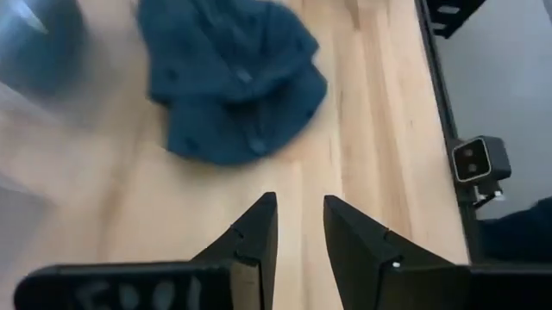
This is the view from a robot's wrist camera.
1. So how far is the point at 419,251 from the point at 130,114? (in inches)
~12.4 inches
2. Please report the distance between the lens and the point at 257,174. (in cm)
~30.3 centimeters
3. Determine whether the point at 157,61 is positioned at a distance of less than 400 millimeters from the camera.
Yes
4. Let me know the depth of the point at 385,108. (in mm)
~361 millimeters
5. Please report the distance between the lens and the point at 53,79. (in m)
~0.302 meters
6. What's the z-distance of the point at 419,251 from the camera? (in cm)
~6.4 centimeters
